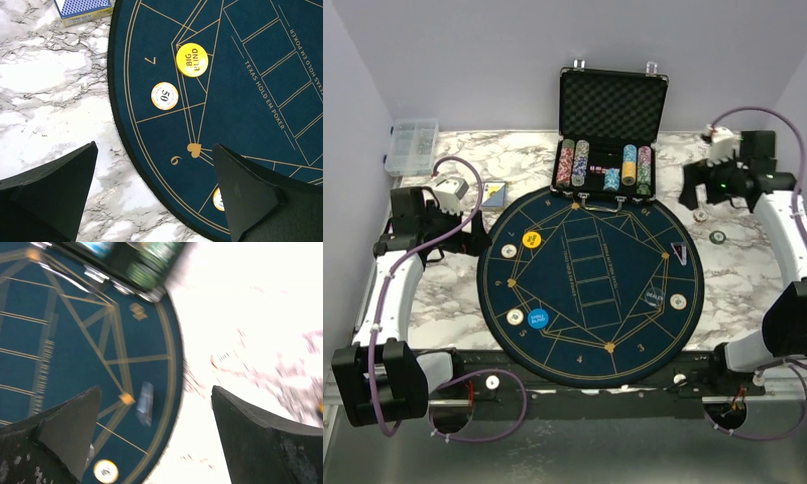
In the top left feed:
Forward distance along the tool axis, fingertips to the yellow disc at [191, 59]? -> 0.179 meters
You're trying to reach the yellow disc at [191, 59]. Move left or right? -> Right
